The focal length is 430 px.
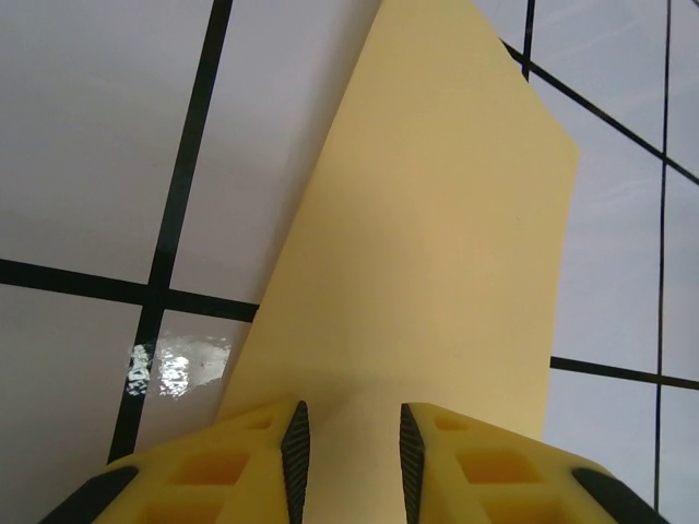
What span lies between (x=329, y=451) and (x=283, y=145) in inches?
2.79

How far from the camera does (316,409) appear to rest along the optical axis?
0.10 metres

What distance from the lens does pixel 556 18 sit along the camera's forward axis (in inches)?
6.29

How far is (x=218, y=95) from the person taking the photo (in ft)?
0.30

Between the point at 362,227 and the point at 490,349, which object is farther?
the point at 490,349

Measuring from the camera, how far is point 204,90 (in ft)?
0.30

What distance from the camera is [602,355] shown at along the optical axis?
0.16 m

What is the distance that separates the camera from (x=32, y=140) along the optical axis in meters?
0.07

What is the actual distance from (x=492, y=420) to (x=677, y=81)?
19.9cm

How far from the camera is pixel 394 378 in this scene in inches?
4.27

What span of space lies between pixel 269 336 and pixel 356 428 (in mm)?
32

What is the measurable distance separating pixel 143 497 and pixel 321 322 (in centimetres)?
4.9

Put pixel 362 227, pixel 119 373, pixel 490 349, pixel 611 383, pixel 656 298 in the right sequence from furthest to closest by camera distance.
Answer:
1. pixel 656 298
2. pixel 611 383
3. pixel 490 349
4. pixel 362 227
5. pixel 119 373

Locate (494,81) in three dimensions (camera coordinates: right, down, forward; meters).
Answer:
(0.046, -0.058, 0.135)

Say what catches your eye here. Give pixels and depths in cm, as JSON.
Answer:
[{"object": "sheet", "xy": [437, 251], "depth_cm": 11.8}]

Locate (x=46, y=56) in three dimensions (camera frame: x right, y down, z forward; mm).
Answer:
(-54, -37, 77)

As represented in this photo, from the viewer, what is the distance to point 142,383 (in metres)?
0.08

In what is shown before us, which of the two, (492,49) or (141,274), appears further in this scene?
(492,49)
